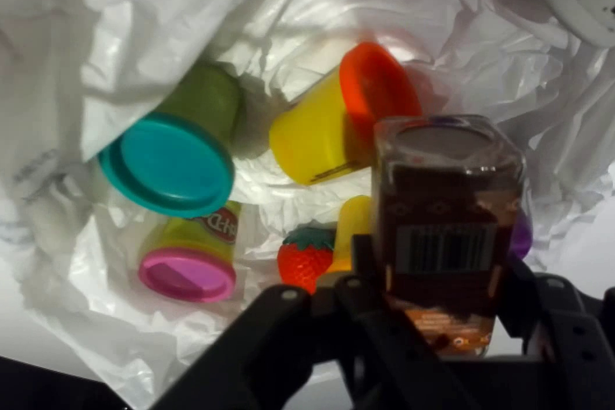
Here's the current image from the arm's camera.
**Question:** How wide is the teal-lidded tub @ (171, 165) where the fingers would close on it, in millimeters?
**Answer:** 41 mm

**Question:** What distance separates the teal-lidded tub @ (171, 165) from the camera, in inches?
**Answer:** 6.5 in

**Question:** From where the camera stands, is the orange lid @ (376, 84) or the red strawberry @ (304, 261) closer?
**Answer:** the orange lid

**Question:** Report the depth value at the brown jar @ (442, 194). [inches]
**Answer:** 4.7 in

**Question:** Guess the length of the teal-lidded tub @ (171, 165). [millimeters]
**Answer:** 61 mm

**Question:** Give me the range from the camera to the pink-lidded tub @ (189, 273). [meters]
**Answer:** 0.228 m

